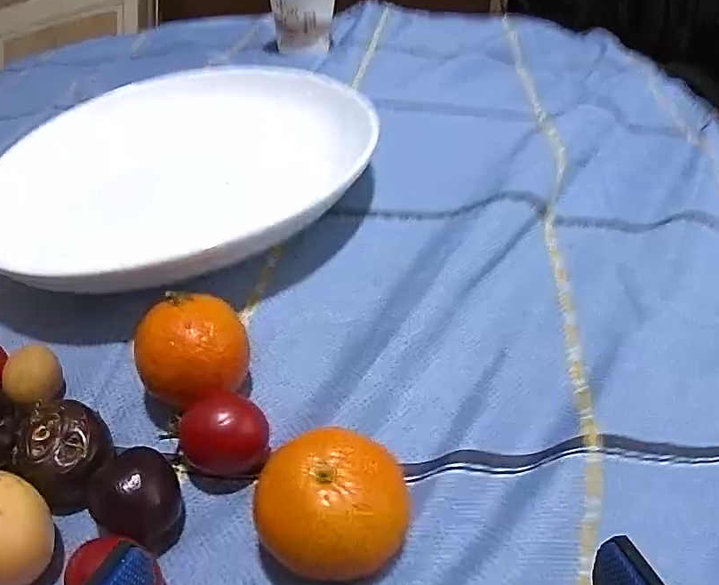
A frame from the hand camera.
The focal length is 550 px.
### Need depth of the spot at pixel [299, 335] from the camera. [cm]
23.5 cm

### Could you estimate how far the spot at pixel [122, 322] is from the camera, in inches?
9.6 in

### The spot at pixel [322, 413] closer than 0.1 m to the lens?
nope

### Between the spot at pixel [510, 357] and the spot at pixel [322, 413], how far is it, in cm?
8.3 cm

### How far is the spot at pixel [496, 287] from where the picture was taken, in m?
0.256 m

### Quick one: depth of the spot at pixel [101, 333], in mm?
238 mm

